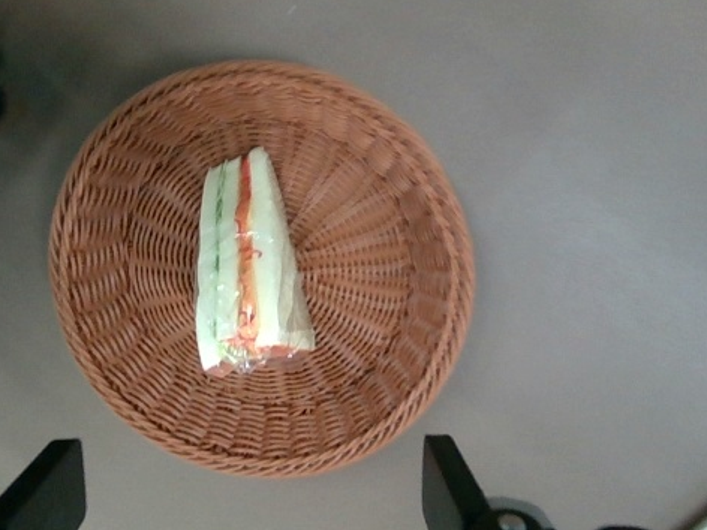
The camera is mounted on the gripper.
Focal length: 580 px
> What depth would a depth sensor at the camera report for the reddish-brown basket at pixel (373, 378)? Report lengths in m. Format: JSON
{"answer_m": 0.443}
